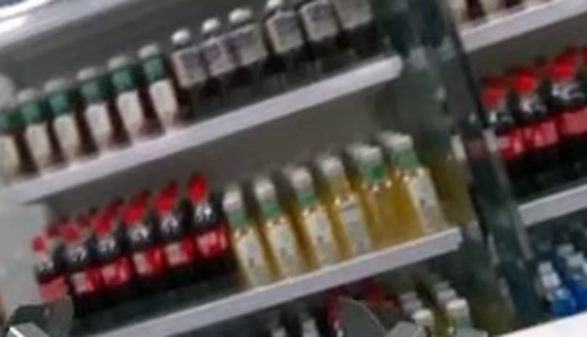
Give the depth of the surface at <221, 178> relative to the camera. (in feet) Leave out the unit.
5.4

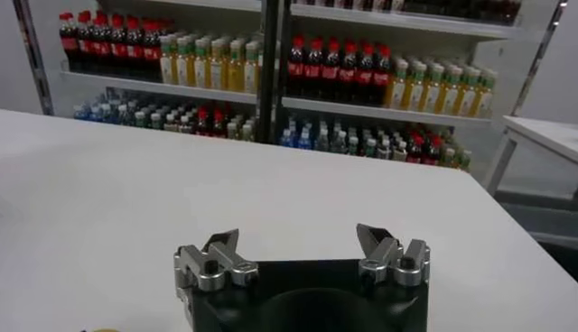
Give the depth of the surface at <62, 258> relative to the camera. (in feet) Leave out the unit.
1.0

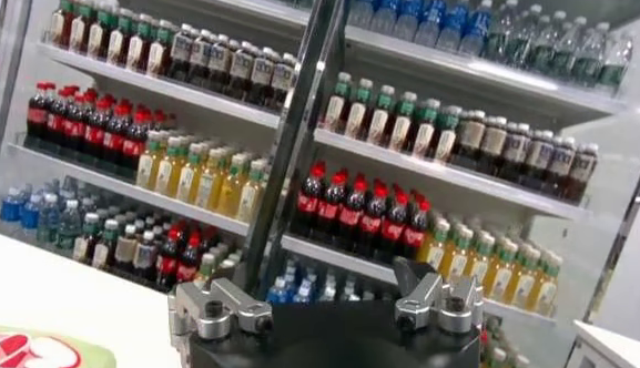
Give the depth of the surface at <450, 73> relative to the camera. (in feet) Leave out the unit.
4.0

